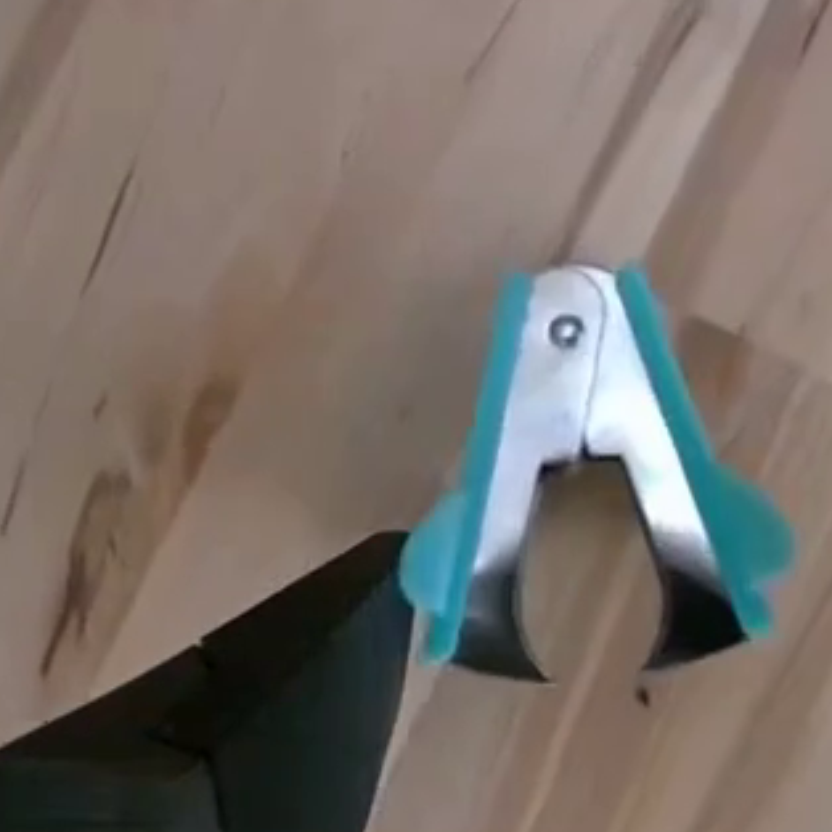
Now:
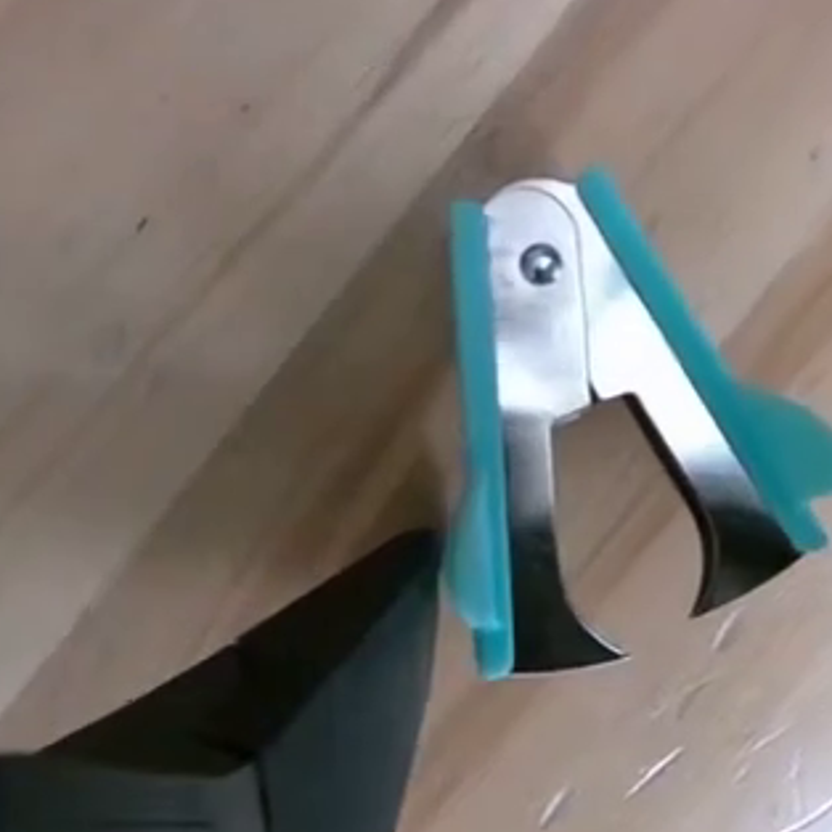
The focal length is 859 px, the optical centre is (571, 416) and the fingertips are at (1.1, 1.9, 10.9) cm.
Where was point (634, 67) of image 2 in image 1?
[757, 187]
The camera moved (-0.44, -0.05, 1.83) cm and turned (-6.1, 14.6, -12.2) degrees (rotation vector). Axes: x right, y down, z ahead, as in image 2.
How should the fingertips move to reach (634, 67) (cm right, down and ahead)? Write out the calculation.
Same point in image 1: (757, 187)
Lens distortion: small
Corrected for the turn = (757, 187) rotated by (6.1, -14.6, 12.2) degrees = (593, 116)
Parallax in y = 116 - 67 = 49 px
Pixels from centre = 116 - 416 = -300 px
Depth = (focal length × move down - pixels from centre × move ahead) / parallax = (859 × (-0.05) - (-300) × 1.83) / 49 = (-42.95 - (-549)) / 49 = 506.05 / 49 = 10.3 cm
Right of the camera = (x - centre x) × depth / focal length = (634 - 571) × 10.3 / 859 = 0.8 cm
Down from the camera = (y - centre y) × depth / focal length = (67 - 416) × 10.3 / 859 = -4.2 cm
From the fingertips = (right, down, depth) - fingertips = (0.8, -4.2, 10.3) - (1.1, 1.9, 10.9) = (-0.3, -6.1, -0.6) cm
Between the fingers? no
